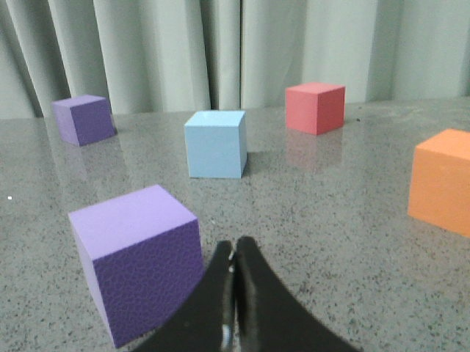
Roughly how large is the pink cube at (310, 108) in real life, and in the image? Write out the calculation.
Real span ~ 8.4 cm
Opposite edges: (286, 108), (344, 108)
Apparent span = 344 - 286 = 58 px
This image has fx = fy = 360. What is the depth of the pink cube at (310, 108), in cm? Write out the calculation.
Distance = focal length * real span / apparent span = 360 * 8.4 / 58 = 52.1 cm
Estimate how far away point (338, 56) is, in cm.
66.5
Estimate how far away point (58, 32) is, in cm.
67.5
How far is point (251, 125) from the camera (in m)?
0.585
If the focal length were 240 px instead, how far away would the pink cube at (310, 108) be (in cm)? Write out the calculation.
Distance = focal length * real span / apparent span = 240 * 8.4 / 58 = 34.8 cm
